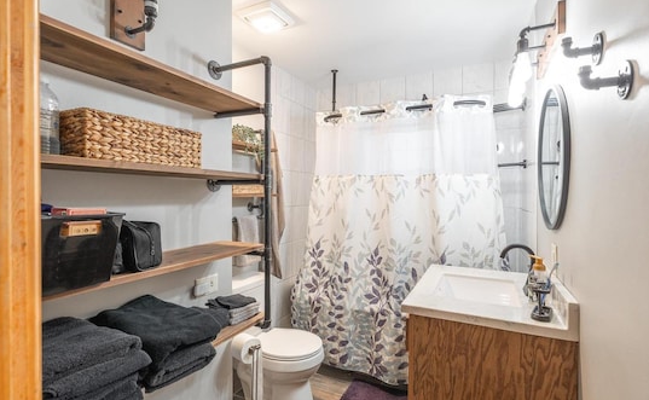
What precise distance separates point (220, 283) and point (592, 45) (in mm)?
1649

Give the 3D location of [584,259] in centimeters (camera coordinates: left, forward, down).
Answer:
(-81, 105, 19)

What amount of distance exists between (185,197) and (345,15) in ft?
4.35

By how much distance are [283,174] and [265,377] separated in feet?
4.76

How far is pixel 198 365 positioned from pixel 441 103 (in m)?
2.10

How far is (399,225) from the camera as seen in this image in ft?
7.86

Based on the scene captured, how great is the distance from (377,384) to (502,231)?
4.45 ft

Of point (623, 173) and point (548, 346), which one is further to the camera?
point (548, 346)

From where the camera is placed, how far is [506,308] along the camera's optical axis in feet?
4.42

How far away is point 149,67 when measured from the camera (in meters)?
1.08

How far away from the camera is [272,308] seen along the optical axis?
2581 mm

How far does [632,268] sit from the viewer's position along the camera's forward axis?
709 millimetres

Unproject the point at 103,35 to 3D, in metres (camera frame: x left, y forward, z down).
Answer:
(0.74, 1.18, -0.55)

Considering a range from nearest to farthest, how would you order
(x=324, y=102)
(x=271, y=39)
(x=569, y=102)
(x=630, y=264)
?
(x=630, y=264), (x=569, y=102), (x=271, y=39), (x=324, y=102)

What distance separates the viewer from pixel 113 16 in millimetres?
1196

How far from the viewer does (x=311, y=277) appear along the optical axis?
263 cm

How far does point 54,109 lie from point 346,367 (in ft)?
7.42

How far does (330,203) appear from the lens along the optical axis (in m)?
2.64

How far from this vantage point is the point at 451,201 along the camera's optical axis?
227 centimetres

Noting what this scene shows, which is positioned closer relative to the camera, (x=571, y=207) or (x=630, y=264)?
(x=630, y=264)

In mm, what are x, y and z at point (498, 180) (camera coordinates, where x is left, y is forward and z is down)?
(-1157, 2257, -126)

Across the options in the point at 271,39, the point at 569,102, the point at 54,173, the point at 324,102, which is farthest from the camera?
the point at 324,102

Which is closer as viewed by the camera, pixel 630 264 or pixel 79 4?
pixel 630 264
